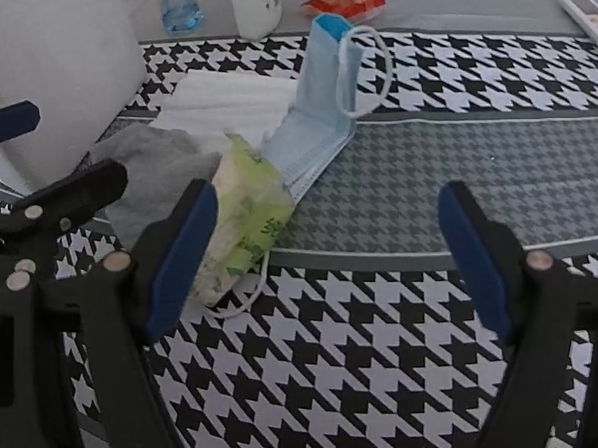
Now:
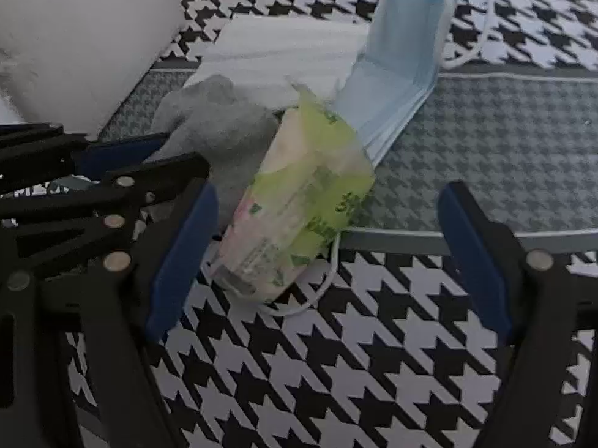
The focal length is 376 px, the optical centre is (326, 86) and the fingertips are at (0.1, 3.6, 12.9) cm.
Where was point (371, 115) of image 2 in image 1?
[296, 157]
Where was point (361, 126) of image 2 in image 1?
[287, 167]
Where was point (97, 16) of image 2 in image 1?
[71, 70]
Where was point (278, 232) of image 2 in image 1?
[216, 247]
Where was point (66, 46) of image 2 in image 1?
[44, 96]
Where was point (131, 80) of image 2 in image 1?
[100, 128]
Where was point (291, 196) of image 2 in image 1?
[226, 220]
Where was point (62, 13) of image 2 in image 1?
[41, 68]
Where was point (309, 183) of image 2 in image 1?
[239, 210]
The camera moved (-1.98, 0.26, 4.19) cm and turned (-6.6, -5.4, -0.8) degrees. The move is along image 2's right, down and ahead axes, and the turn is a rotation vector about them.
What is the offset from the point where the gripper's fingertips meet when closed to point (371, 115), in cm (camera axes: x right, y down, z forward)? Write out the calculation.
Same point in image 1: (296, 157)
Lens distortion: small
Without the rotation = (296, 157) rotated by (6.6, 5.4, 0.8) degrees = (331, 113)
Parallax in x = 331 - 371 = -40 px
Pixels from centre = 331 - 326 = 5 px
Depth = (focal length × move right - pixels from centre × move ahead) / parallax = (376 × (-1.98) - 5 × 4.19) / (-40) = (-744.48 - 20.95) / (-40) = -765.43 / (-40) = 19.1 cm
Right of the camera = (x - centre x) × depth / focal length = (371 - 326) × 19.1 / 376 = 2.3 cm
Down from the camera = (y - centre y) × depth / focal length = (115 - 86) × 19.1 / 376 = 1.5 cm
From the fingertips = (right, down, depth) - fingertips = (2.3, 1.5, 19.1) - (0.1, 3.6, 12.9) = (2.2, -2.1, 6.2) cm
Would the fingertips close on that exact spot? no
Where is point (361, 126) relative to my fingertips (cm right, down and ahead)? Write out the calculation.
Same point in image 1: (287, 167)
Lens distortion: small
Without the rotation = (287, 167) rotated by (6.6, 5.4, 0.8) degrees = (322, 122)
Parallax in x = 322 - 361 = -39 px
Pixels from centre = 322 - 326 = -4 px
Depth = (focal length × move right - pixels from centre × move ahead) / parallax = (376 × (-1.98) - (-4) × 4.19) / (-39) = (-744.48 - (-16.76)) / (-39) = -727.72 / (-39) = 18.7 cm
Right of the camera = (x - centre x) × depth / focal length = (361 - 326) × 18.7 / 376 = 1.7 cm
Down from the camera = (y - centre y) × depth / focal length = (126 - 86) × 18.7 / 376 = 2.0 cm
From the fingertips = (right, down, depth) - fingertips = (1.7, 2.0, 18.7) - (0.1, 3.6, 12.9) = (1.6, -1.6, 5.8) cm
Would the fingertips close on that exact spot? no
